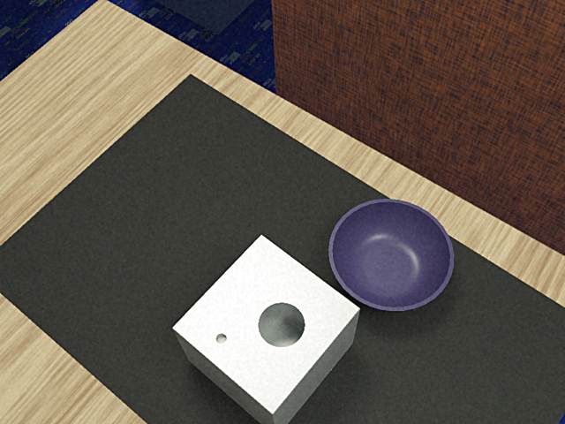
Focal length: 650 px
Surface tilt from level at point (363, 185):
1°
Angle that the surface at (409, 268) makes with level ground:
0°
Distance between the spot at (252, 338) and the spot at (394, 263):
6 inches
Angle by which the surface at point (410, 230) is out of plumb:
42°
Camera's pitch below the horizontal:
60°
